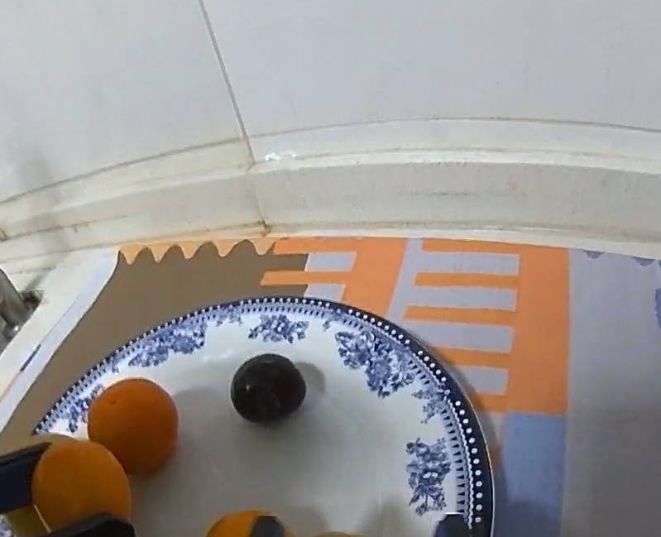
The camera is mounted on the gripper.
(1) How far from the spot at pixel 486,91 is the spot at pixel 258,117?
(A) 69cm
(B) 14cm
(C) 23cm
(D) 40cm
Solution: B
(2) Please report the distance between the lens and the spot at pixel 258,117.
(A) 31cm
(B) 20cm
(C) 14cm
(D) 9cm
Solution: A
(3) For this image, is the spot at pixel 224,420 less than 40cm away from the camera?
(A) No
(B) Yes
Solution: B
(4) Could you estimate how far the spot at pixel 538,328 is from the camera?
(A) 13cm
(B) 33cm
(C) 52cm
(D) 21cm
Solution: D
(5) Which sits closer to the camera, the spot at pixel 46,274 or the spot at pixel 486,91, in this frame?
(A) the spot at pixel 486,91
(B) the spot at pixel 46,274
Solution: A
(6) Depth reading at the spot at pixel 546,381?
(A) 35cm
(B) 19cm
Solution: B
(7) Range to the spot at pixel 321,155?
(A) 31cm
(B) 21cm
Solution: A
